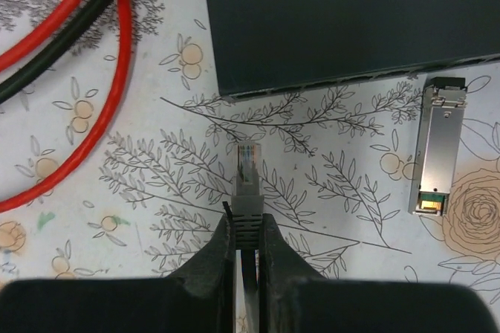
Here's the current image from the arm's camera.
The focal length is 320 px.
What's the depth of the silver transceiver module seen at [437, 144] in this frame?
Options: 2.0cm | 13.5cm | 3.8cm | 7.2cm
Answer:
13.5cm
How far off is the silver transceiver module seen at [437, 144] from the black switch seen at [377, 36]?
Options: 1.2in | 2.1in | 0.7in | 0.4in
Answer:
2.1in
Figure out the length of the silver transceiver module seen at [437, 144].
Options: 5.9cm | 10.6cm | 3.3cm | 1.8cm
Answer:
5.9cm
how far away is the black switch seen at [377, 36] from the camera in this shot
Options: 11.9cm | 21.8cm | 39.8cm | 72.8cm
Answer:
11.9cm
